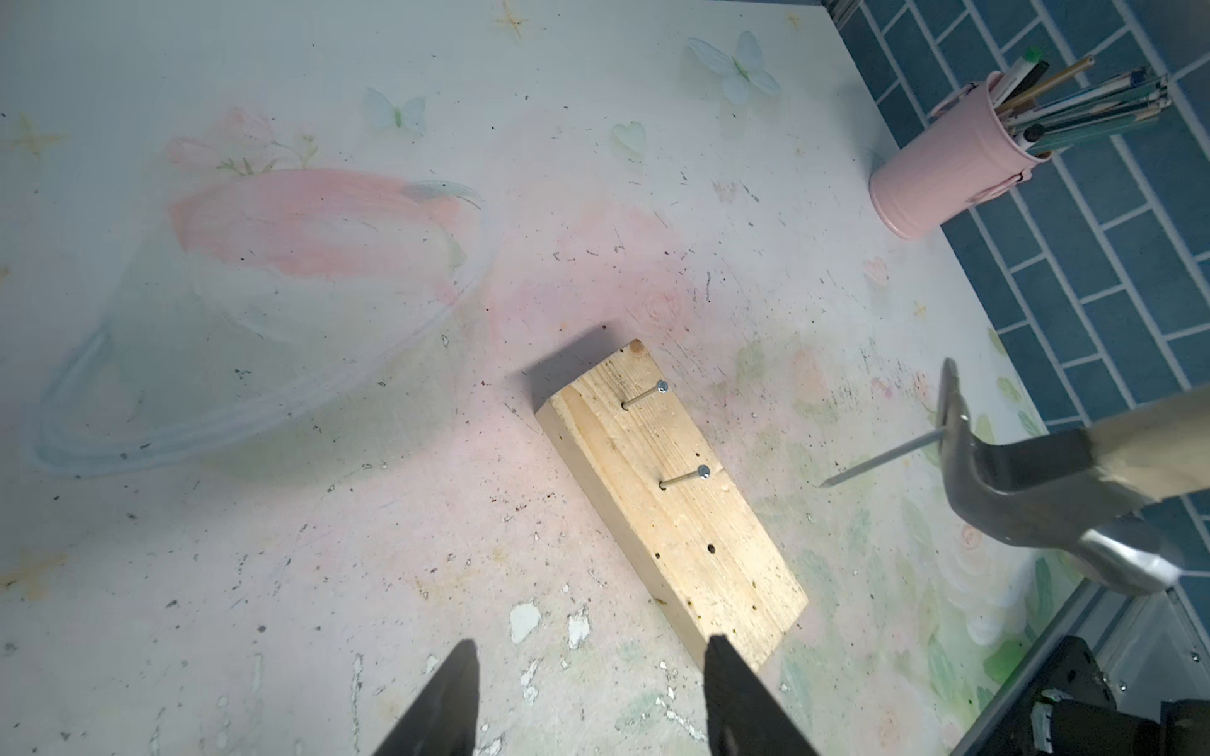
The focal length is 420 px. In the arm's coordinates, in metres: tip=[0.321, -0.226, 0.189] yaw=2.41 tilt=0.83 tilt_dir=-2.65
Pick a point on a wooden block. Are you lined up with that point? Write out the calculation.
Wooden block: at (691, 537)
Going straight down, the gripper lands at: (487, 583)
Offset right in the image ≈ 0.117 m
Offset up in the image ≈ 0.023 m
Image right, in the arm's axes = (cos(yaw), sin(yaw)) = (cos(2.41), sin(2.41)) = (-0.744, 0.668)
Image up, in the arm's axes = (-sin(yaw), cos(yaw)) = (-0.668, -0.744)
Move = offset right * image right + offset up * image up = 0.117 * (-0.744, 0.668) + 0.023 * (-0.668, -0.744) = (-0.102, 0.061) m
New position = tip + move = (0.321, -0.226) + (-0.102, 0.061) = (0.219, -0.165) m
Length of the move = sqrt((-0.102)^2 + 0.061^2) = 0.119 m
Lined up (within 0.02 m)? 0.119 >= 0.02, so no
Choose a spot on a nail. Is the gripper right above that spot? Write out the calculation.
Nail: at (703, 470)
Going straight down, the gripper lands at: (487, 583)
Offset right in the image ≈ 0.119 m
Offset up in the image ≈ 0.059 m
Image right, in the arm's axes = (cos(yaw), sin(yaw)) = (cos(2.41), sin(2.41)) = (-0.744, 0.668)
Image up, in the arm's axes = (-sin(yaw), cos(yaw)) = (-0.668, -0.744)
Move = offset right * image right + offset up * image up = 0.119 * (-0.744, 0.668) + 0.059 * (-0.668, -0.744) = (-0.128, 0.036) m
New position = tip + move = (0.321, -0.226) + (-0.128, 0.036) = (0.193, -0.190) m
Length of the move = sqrt((-0.128)^2 + 0.036^2) = 0.133 m
Lined up (within 0.02 m)? 0.133 >= 0.02, so no
